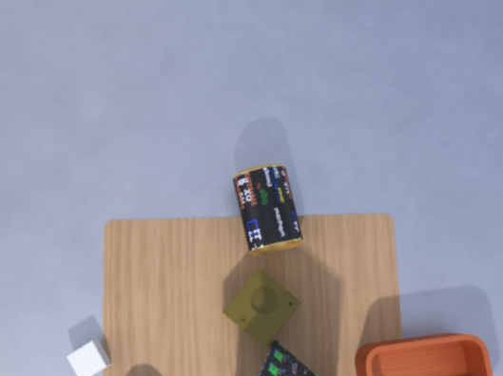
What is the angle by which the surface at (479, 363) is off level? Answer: approx. 90°
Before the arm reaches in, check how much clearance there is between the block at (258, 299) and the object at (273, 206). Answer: approx. 1.8 cm
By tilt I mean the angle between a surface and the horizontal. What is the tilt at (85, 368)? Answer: approx. 0°
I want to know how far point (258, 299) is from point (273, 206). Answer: approx. 12.4 cm
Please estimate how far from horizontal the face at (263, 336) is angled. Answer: approx. 0°
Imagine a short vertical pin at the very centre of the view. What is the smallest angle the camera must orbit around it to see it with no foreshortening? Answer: approx. 78°
